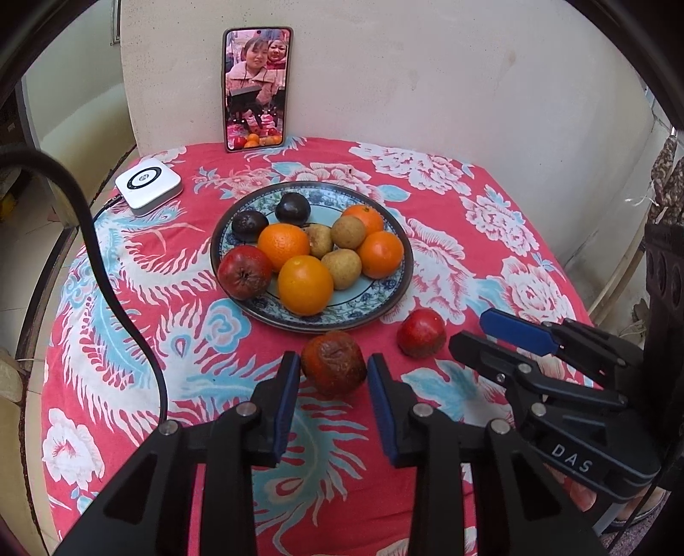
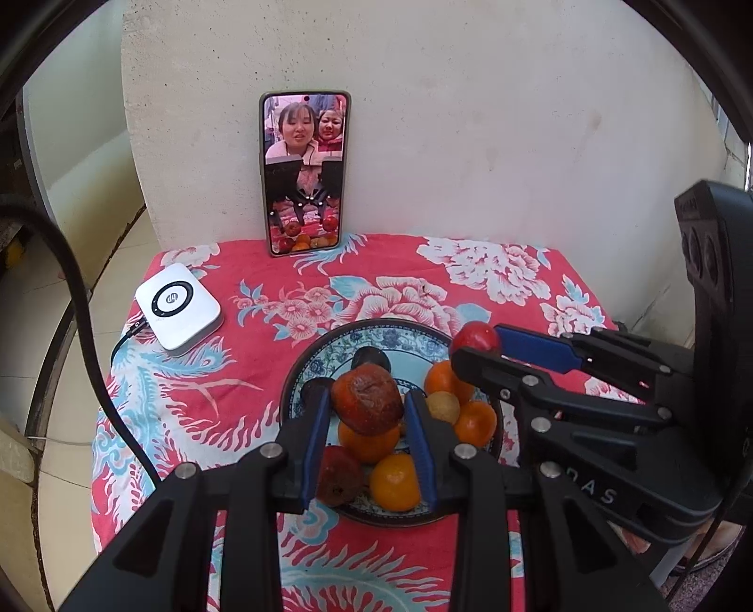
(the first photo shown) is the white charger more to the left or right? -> left
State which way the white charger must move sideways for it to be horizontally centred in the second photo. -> right
